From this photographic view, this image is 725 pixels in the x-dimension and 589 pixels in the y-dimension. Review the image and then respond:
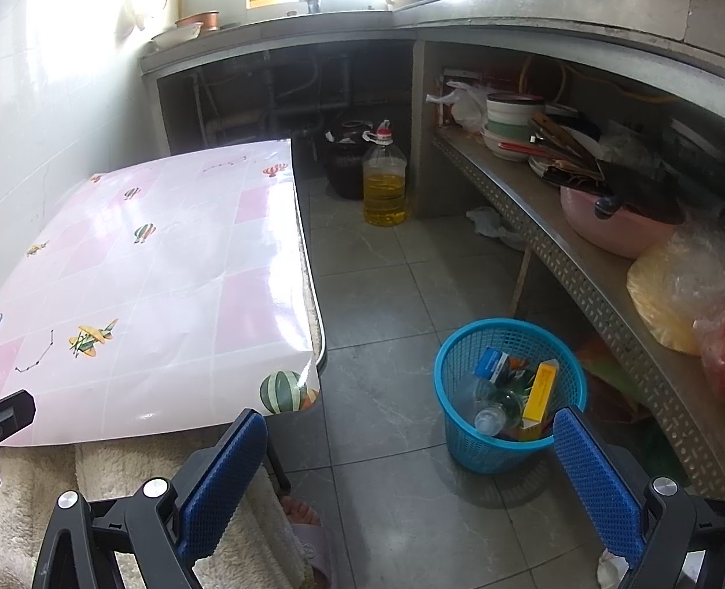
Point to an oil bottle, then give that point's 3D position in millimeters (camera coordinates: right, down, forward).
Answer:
(383,178), at (64, -399, 1178)

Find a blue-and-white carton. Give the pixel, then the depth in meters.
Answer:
[494,366], 0.455 meters

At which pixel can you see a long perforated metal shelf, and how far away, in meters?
(593, 287), 0.429 meters

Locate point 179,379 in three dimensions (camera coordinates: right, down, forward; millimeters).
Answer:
(-130, 56, 221)

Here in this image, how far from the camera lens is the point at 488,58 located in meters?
0.889

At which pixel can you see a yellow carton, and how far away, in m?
(540, 391), 0.478 m

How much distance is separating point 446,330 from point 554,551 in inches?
22.78

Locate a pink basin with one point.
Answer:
(616, 223)

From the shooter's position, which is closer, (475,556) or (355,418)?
(475,556)

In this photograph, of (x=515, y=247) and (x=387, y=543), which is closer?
(x=387, y=543)

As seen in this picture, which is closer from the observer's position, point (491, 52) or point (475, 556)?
point (475, 556)

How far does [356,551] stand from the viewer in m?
0.496

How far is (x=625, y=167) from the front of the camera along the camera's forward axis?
1.528 ft

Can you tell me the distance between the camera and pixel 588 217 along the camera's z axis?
1.543 ft

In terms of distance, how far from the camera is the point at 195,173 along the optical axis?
1.804ft

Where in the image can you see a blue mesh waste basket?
(510, 397)

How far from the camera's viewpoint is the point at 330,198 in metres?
1.474

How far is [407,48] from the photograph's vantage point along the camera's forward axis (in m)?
1.234

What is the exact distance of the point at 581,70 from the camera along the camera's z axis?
31.75 inches

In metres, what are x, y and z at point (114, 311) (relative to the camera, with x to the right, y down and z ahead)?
(-0.245, 0.012, 0.286)

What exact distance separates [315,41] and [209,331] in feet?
3.878

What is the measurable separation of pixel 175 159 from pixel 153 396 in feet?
2.023

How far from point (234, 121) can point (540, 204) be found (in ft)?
4.846
